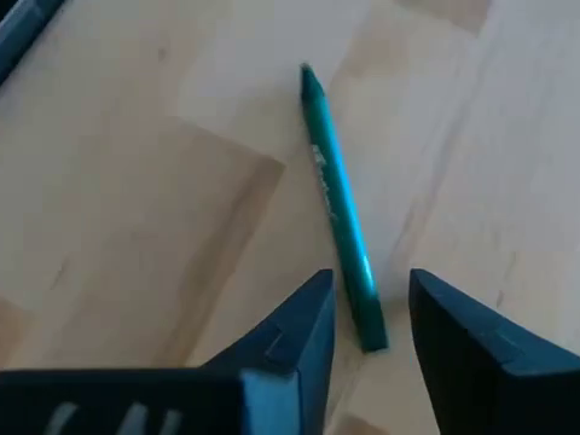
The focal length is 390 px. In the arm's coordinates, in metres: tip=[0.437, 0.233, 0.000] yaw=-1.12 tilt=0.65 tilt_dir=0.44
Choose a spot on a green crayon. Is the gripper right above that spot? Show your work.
Green crayon: at (338, 206)
Spot straight below the gripper: (377, 284)
Gap right in the image ≈ -0.011 m
Gap up in the image ≈ 0.021 m
Image right, in the arm's axes = (cos(yaw), sin(yaw)) = (cos(-1.12), sin(-1.12)) = (0.436, -0.900)
Image up, in the arm's axes = (-sin(yaw), cos(yaw)) = (0.900, 0.436)
Move = gap right × image right + gap up × image up = -0.011 × (0.436, -0.900) + 0.021 × (0.900, 0.436) = (0.014, 0.019) m
Goal = tip + move = (0.437, 0.233) + (0.014, 0.019) = (0.451, 0.252) m
Length of the move = √(0.014² + 0.019²) = 0.024 m
Lined up (within 0.02 m)? 0.024 ≥ 0.02, so no
